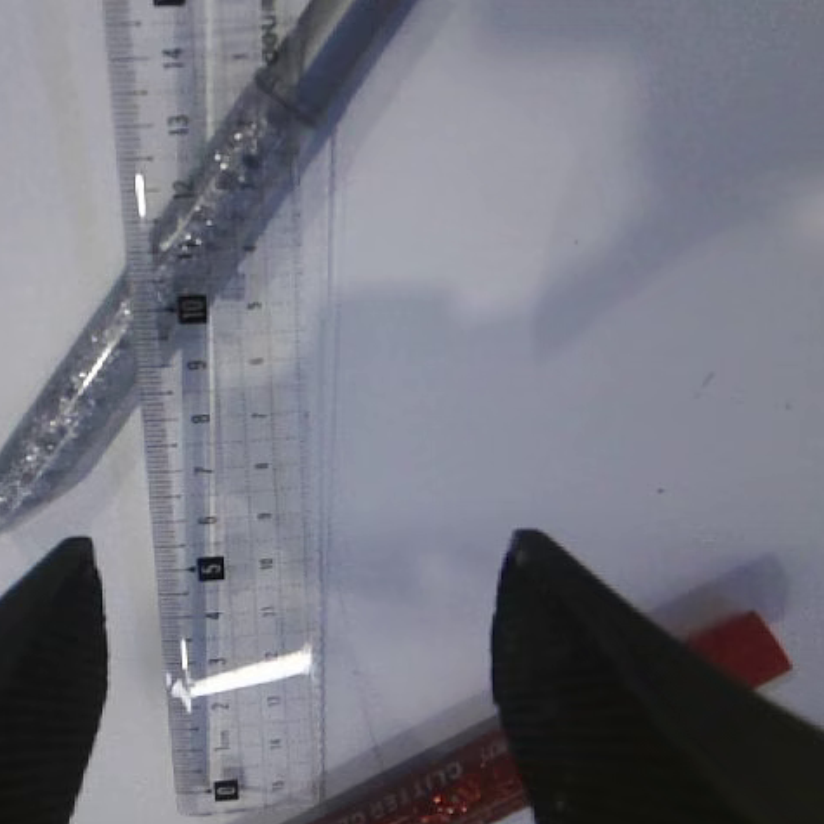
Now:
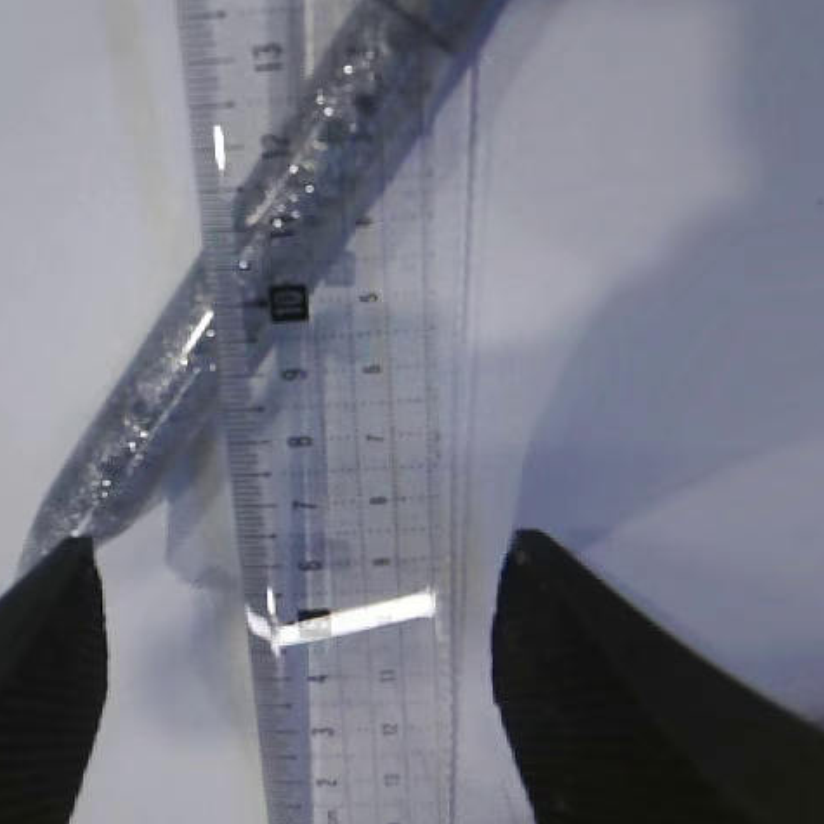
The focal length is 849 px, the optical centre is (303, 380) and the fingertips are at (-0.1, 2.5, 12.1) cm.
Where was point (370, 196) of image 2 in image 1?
[255, 230]
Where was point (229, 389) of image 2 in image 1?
[145, 377]
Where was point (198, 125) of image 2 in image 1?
[125, 173]
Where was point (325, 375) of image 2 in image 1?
[220, 366]
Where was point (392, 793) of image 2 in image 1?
[276, 755]
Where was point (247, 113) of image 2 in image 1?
[162, 165]
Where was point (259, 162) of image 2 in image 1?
[171, 201]
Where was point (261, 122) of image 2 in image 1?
[172, 171]
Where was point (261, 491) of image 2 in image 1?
[169, 459]
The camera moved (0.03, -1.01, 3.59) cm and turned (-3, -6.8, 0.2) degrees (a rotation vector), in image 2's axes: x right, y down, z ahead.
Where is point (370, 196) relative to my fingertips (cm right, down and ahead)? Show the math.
Same point in image 1: (255, 230)
Lens distortion: small
With the camera's turn undone = (255, 230) rotated by (3, 6.8, -0.2) degrees = (355, 184)
Parallax in x = 355 − 370 = -15 px
Pixels from centre = 355 − 303 = 52 px
Depth = (focal length × move right − pixels from centre × move ahead) ÷ parallax = (849 × 0.03 − 52 × 3.59) ÷ (-15) = (25.47 − 186.68) ÷ (-15) = -161.21 ÷ (-15) = 10.7 cm
Right of the camera = (x − centre x) × depth ÷ focal length = (370 − 303) × 10.7 ÷ 849 = 0.8 cm
Down from the camera = (y − centre y) × depth ÷ focal length = (196 − 380) × 10.7 ÷ 849 = -2.3 cm
Offset = (right, down, depth) − fingertips = (0.8, -2.3, 10.7) − (-0.1, 2.5, 12.1) = (0.9, -4.8, -1.4) cm
Between the fingers? no
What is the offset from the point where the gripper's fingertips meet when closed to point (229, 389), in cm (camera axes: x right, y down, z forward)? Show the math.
Same point in image 1: (145, 377)
Lens distortion: small
With the camera's turn undone = (145, 377) rotated by (3, 6.8, -0.2) degrees = (247, 333)
Parallax in y = 333 − 389 = -56 px
Pixels from centre = 333 − 380 = -47 px
Depth = (focal length × move down − pixels from centre × move ahead) ÷ parallax = (849 × (-1.01) − (-47) × 3.59) ÷ (-56) = (-857.49 − (-168.73)) ÷ (-56) = -688.76 ÷ (-56) = 12.3 cm
Right of the camera = (x − centre x) × depth ÷ focal length = (229 − 303) × 12.3 ÷ 849 = -1.1 cm
Down from the camera = (y − centre y) × depth ÷ focal length = (389 − 380) × 12.3 ÷ 849 = 0.1 cm
Offset = (right, down, depth) − fingertips = (-1.1, 0.1, 12.3) − (-0.1, 2.5, 12.1) = (-1.0, -2.4, 0.2) cm
Between the fingers? no
